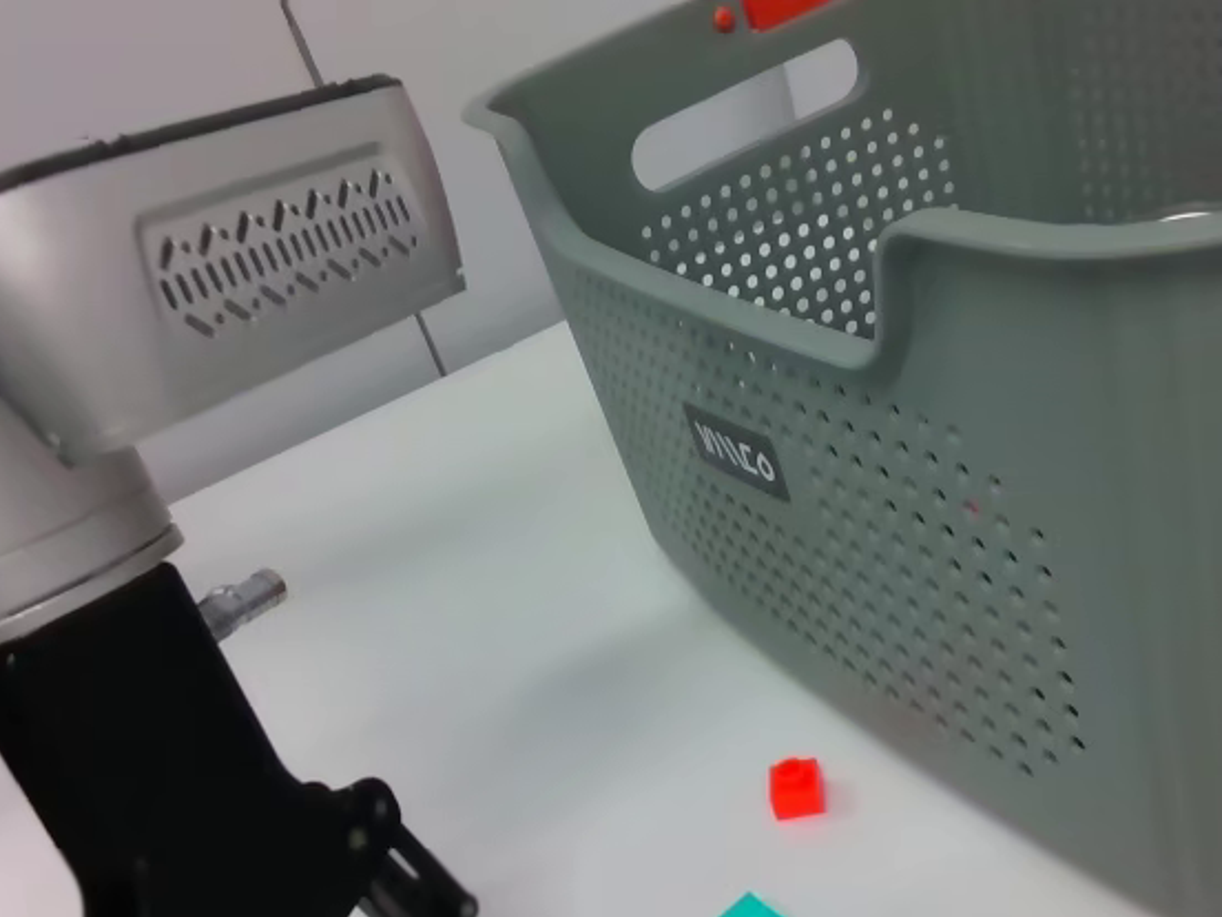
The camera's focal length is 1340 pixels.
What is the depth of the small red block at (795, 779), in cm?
41.4
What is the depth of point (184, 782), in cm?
29.1
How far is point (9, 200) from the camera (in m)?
0.24
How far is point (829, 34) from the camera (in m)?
0.54
